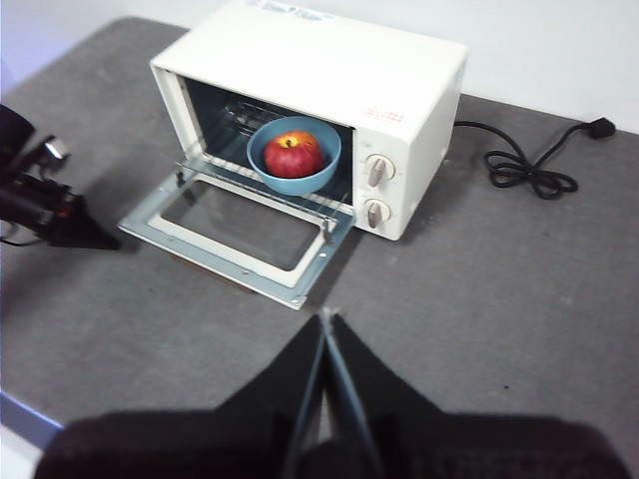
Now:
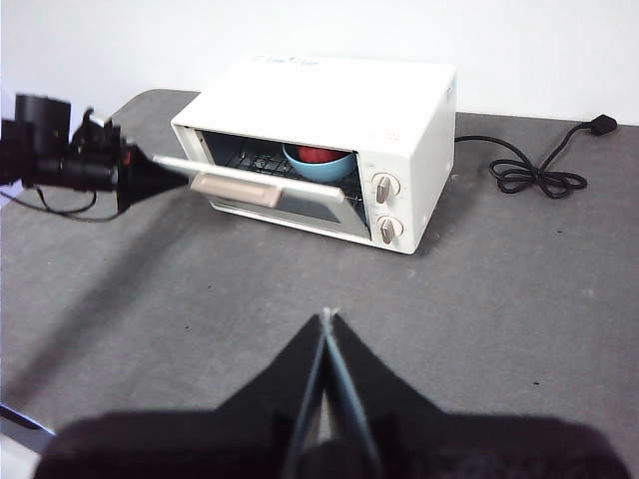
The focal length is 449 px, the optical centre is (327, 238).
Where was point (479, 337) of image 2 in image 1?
[454, 334]
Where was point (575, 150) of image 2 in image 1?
[570, 150]
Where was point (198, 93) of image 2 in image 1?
[185, 30]
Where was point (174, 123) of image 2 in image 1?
[153, 64]
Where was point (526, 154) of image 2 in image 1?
[522, 148]
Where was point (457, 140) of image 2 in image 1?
[455, 125]
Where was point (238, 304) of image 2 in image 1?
[207, 273]
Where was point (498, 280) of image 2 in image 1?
[479, 277]
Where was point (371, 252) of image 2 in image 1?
[354, 234]
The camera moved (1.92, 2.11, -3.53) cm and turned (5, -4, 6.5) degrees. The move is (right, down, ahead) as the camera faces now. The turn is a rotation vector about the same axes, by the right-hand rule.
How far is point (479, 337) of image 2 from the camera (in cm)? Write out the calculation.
Match in image 1: (454, 334)
Lens distortion: small
Without the rotation = (454, 334) rotated by (-5, 4, -6.5) degrees = (505, 361)
Parallax in x = 505 - 479 = 26 px
Pixels from centre = 505 - 327 = 178 px
Depth = (focal length · move right - pixels from centre · move ahead) / parallax = (449 · 1.92 - 178 · (-3.53)) / 26 = (862.08 - (-628.34)) / 26 = 1490.42 / 26 = 57.3 cm
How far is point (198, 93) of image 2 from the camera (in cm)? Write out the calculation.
Match in image 1: (185, 30)
Lens distortion: small
Without the rotation = (185, 30) rotated by (-5, 4, -6.5) degrees = (204, 94)
Parallax in x = 204 - 198 = 6 px, too small to triangulate
Estimated depth ≈ 111.6 cm
